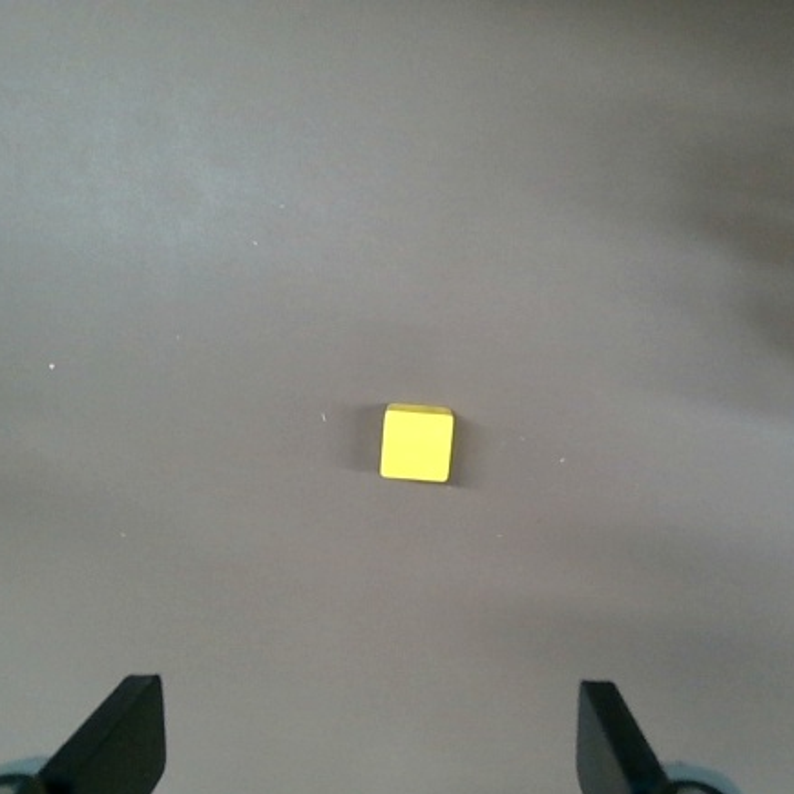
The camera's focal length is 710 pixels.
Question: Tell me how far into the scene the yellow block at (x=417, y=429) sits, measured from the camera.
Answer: Roughly 517 millimetres from the viewpoint.

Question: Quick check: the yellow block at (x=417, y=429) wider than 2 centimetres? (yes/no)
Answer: yes

